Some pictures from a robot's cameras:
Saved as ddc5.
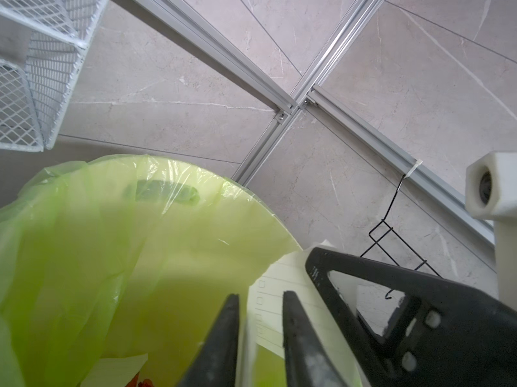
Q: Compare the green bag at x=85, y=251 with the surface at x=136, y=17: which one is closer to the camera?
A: The green bag at x=85, y=251, I think.
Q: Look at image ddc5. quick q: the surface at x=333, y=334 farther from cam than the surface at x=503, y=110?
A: No
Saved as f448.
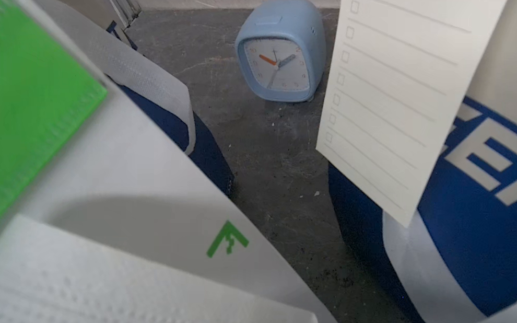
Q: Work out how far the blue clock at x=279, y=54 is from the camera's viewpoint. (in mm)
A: 390 millimetres.
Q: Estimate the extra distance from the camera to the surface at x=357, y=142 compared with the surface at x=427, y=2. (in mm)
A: 45 millimetres, approximately.
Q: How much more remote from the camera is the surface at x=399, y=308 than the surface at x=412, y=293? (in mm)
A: Something like 87 millimetres.
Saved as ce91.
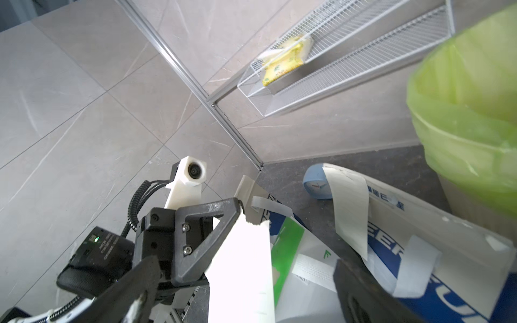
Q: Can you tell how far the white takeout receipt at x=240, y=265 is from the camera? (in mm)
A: Close to 136 millimetres.
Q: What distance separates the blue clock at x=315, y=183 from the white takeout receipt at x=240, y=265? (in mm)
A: It comes to 473 millimetres.
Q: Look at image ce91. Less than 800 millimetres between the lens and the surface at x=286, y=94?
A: Yes
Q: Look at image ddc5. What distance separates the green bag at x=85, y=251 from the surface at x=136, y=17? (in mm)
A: ~231 millimetres
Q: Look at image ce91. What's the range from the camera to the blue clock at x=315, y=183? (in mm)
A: 558 millimetres, roughly.
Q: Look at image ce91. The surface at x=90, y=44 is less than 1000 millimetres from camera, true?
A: Yes
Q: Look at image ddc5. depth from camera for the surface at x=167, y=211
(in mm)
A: Roughly 251 millimetres.
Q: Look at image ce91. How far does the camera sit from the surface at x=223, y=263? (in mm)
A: Around 144 millimetres.
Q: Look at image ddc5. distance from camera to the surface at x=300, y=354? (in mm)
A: 66 millimetres, roughly.
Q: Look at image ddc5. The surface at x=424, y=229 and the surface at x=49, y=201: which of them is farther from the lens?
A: It would be the surface at x=424, y=229.
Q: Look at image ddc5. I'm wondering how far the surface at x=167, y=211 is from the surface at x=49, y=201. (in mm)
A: That's roughly 126 millimetres.
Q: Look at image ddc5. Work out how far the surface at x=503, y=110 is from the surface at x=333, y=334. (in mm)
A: About 487 millimetres apart.
